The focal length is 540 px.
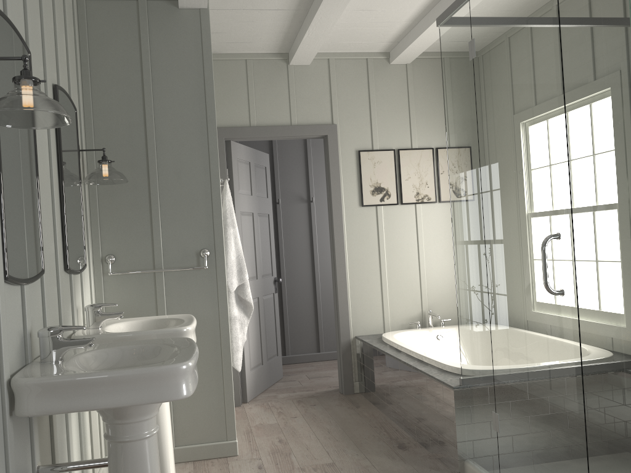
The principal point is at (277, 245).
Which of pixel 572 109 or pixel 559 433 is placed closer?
pixel 572 109

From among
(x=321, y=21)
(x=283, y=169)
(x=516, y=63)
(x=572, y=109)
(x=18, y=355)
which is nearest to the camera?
(x=18, y=355)

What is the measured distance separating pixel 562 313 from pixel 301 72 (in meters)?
3.04

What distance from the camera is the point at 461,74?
2610 millimetres

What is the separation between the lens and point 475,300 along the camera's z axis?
8.57ft

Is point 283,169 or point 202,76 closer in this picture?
point 202,76

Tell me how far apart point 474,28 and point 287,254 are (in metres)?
3.49

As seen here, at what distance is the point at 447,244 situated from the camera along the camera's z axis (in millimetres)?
4576

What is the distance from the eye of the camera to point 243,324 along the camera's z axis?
349cm

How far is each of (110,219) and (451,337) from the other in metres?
2.78

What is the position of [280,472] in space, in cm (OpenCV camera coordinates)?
(2, 124, 297)

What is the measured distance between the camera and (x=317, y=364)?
5.59 meters

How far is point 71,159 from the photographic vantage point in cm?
263

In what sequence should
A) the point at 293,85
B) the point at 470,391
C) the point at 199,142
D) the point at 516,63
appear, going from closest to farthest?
1. the point at 516,63
2. the point at 470,391
3. the point at 199,142
4. the point at 293,85

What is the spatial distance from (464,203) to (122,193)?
1894mm

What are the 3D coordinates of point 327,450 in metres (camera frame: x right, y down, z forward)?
(0.30, 1.23, 3.25)

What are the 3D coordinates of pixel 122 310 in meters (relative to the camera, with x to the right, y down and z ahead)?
(-0.90, 0.38, 3.17)

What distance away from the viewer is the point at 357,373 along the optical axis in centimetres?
444

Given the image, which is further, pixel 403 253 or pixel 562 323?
pixel 403 253

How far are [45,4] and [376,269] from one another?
304 centimetres

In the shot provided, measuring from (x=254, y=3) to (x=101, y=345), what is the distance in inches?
94.9

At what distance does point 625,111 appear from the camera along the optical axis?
1655 mm

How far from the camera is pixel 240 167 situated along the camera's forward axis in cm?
449
